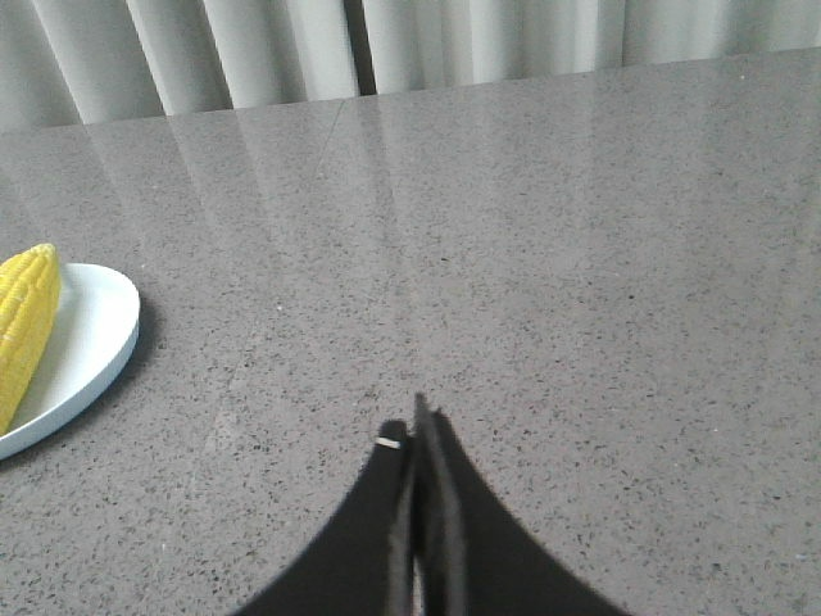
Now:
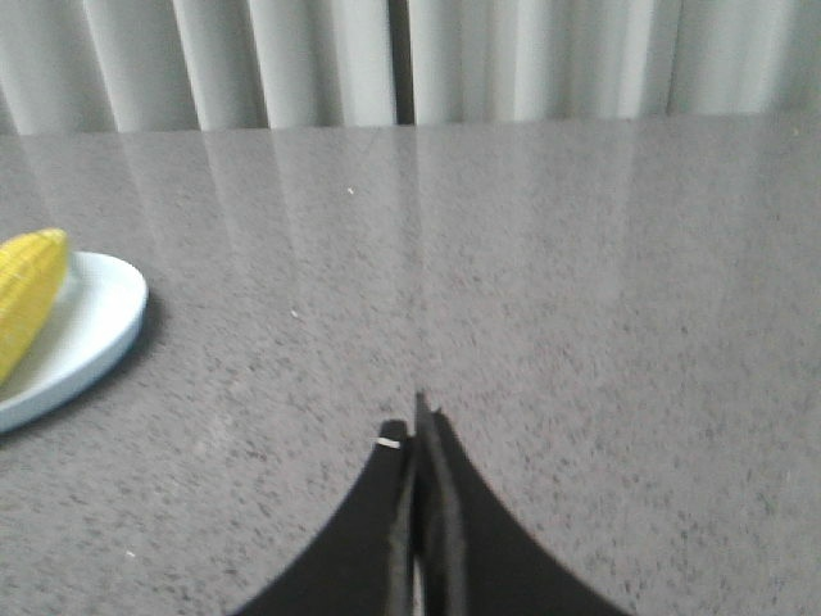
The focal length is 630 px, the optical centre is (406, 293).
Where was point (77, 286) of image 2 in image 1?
[72, 297]
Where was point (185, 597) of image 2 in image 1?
[216, 578]
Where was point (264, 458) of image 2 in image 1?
[267, 449]
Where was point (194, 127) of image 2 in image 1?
[159, 113]
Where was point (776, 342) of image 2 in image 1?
[712, 302]
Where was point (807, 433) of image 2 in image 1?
[734, 387]
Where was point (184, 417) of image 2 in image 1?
[191, 418]
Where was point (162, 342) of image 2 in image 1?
[160, 345]
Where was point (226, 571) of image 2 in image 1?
[248, 553]
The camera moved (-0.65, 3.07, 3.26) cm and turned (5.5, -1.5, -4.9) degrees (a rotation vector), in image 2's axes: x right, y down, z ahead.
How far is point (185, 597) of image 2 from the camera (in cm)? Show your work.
Same point in image 1: (216, 578)
Lens distortion: small
With the camera's turn undone = (216, 578) rotated by (-5.5, 1.5, 4.9) degrees = (198, 634)
Disparity in y = 634 − 597 = 37 px
Pixels from centre = 634 − 293 = 341 px
Depth = (focal length × move down − pixels from centre × move ahead) ÷ disparity = (630 × 3.07 − 341 × 3.26) ÷ 37 = (1934.1 − 1111.66) ÷ 37 = 822.44 ÷ 37 = 22.2 cm
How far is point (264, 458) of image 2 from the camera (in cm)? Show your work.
Same point in image 1: (267, 449)
Lens distortion: small
With the camera's turn undone = (267, 449) rotated by (-5.5, 1.5, 4.9) degrees = (265, 502)
Disparity in y = 502 − 458 = 44 px
Pixels from centre = 502 − 293 = 209 px
Depth = (focal length × move down − pixels from centre × move ahead) ÷ disparity = (630 × 3.07 − 209 × 3.26) ÷ 44 = (1934.1 − 681.34) ÷ 44 = 1252.76 ÷ 44 = 28.5 cm
